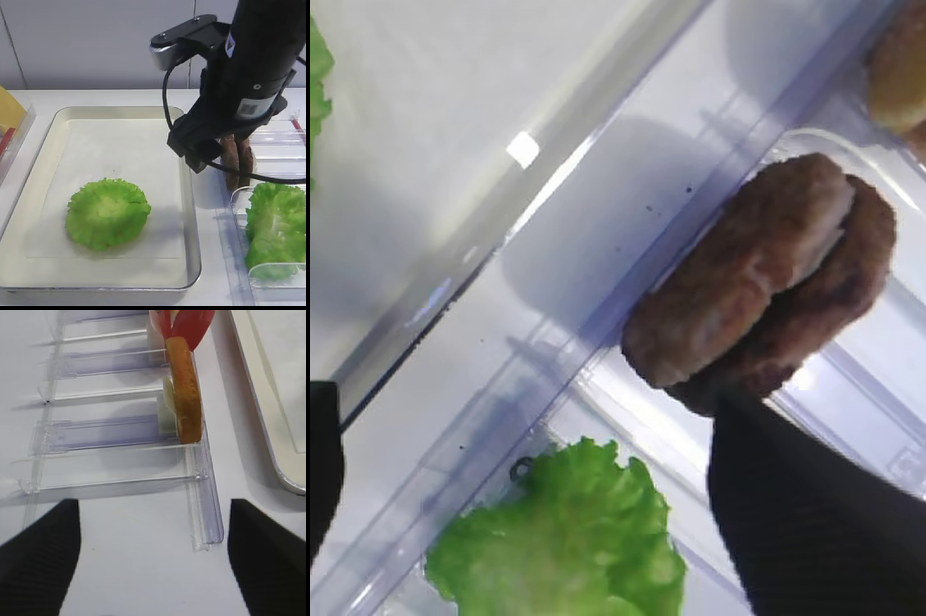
Please report the distance between the fingertips and the meat patties at [760, 292]. Report lengths in millimetres. Reply in plain English. Answer: The separation between the fingertips and the meat patties at [760, 292] measures 72 millimeters.
